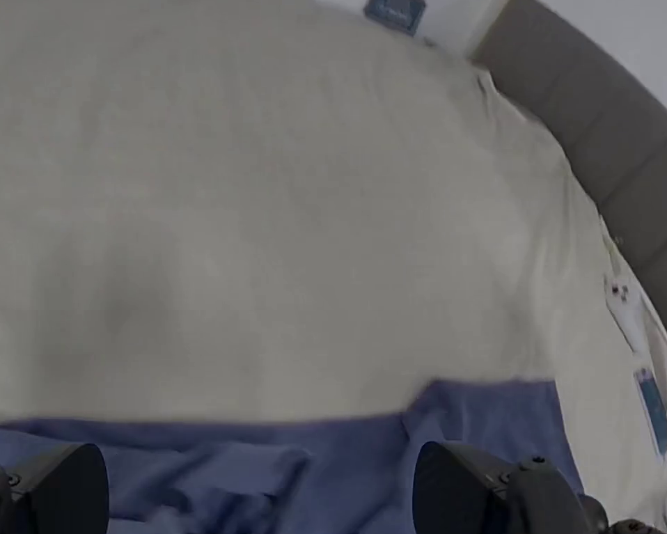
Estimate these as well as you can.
Input: Need depth of the point at (525, 434) from the camera. Give it in inches. Reply in plain English.
Output: The point at (525, 434) sits 11.4 inches from the camera.
Input: How far is the point at (369, 315) from me, looking through this camera, in inches? Reply in plain English.
Output: The image puts the point at (369, 315) at a depth of 13.6 inches.
Input: Which of the point at (177, 361) or the point at (210, 135) is the shorter distance from the camera? Reply in plain English.
Output: Of the point at (177, 361) and the point at (210, 135), the one in front from the camera's view is the point at (177, 361).
Input: What distance is the point at (494, 370) from the camera at, in inches? Reply in plain English.
Output: From where the picture was taken, the point at (494, 370) is about 15.1 inches away.
Input: Need depth of the point at (405, 120) from the camera. Give it in inches. Reply in plain English.
Output: The z-distance from the camera to the point at (405, 120) is 23.5 inches.
Input: what is distance of the point at (33, 307) to the camera
Give it in inches. Reply in plain English.
Output: The point at (33, 307) is at a depth of 8.2 inches.
